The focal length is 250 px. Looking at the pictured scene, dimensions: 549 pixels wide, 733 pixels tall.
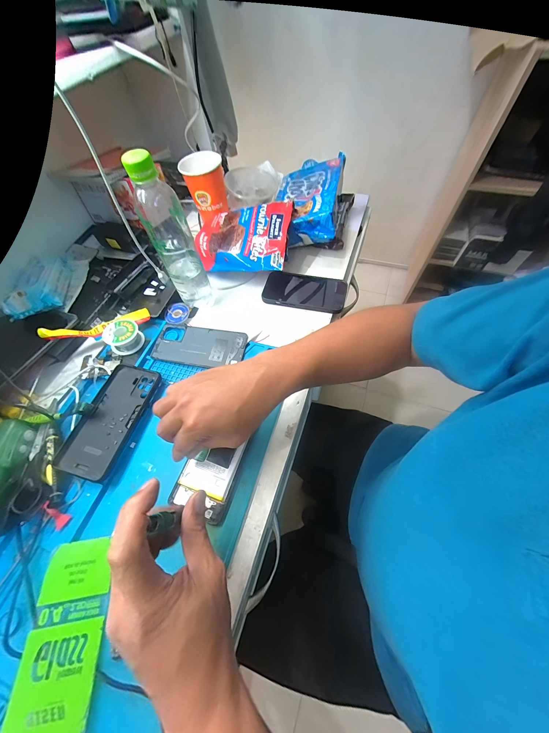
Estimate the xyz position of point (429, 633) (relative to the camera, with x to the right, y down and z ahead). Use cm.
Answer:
(13.4, 22.9, 21.8)

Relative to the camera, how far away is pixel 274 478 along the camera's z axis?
326 millimetres

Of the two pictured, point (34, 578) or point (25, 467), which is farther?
point (25, 467)

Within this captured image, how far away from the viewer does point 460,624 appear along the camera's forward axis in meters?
0.20

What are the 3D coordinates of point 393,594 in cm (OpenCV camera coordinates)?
(13.1, 25.0, 27.9)

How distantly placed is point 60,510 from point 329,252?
1.973ft

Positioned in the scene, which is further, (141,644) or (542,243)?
(542,243)

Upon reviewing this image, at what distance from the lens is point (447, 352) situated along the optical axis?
27.6 cm

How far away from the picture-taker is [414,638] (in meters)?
0.23

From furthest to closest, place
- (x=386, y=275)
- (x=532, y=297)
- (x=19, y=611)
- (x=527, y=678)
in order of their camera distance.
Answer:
(x=386, y=275)
(x=19, y=611)
(x=532, y=297)
(x=527, y=678)

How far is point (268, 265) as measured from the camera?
0.46 metres

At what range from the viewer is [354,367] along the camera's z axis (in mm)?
326

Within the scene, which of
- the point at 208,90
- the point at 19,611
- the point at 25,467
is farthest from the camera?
the point at 208,90

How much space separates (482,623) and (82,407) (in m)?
0.46

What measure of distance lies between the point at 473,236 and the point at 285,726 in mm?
1536

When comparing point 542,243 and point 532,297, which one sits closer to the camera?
point 532,297

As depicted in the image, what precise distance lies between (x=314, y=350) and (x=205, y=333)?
0.716 feet

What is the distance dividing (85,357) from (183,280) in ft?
0.70

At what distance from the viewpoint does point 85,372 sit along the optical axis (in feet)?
1.33

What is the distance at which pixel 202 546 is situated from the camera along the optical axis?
220 mm

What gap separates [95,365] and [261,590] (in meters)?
0.41

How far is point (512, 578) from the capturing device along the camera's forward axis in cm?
17.7

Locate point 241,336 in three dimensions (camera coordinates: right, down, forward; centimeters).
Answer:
(-5.6, -5.0, 42.5)
